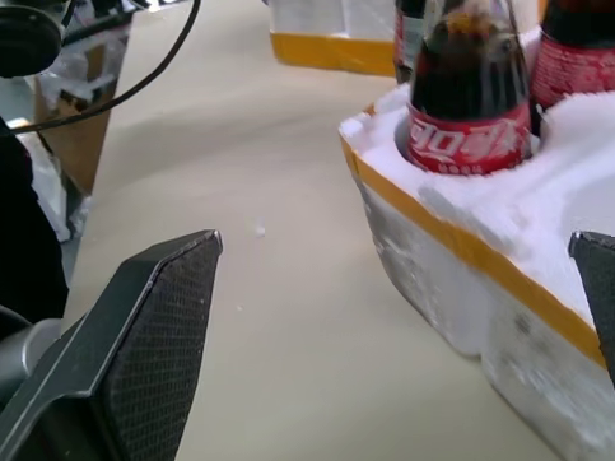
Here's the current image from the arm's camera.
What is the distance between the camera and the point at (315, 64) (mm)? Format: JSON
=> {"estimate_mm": 487}
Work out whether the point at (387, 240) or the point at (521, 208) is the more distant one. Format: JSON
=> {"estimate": "point at (387, 240)"}
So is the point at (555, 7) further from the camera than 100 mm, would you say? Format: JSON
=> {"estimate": true}
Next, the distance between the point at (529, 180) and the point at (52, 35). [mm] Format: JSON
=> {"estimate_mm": 387}
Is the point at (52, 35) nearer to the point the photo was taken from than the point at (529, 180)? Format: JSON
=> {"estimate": false}
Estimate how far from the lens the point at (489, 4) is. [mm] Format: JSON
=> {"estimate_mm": 171}
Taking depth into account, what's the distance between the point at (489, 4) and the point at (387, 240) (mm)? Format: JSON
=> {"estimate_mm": 114}
